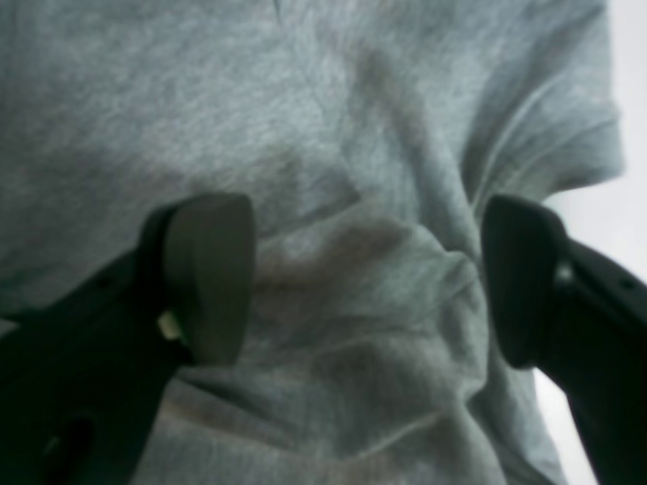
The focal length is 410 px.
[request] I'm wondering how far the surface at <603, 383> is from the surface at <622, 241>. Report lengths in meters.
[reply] Roughly 0.158 m
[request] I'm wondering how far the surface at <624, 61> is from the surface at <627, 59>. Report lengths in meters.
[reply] Roughly 0.002 m
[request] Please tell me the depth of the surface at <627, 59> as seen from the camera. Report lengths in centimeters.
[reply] Roughly 18.4 cm
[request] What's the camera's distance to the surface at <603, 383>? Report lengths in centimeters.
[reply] Roughly 6.3 cm
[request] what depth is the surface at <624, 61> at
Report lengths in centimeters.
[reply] Roughly 18.4 cm
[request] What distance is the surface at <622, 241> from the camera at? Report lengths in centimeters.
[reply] Roughly 18.4 cm
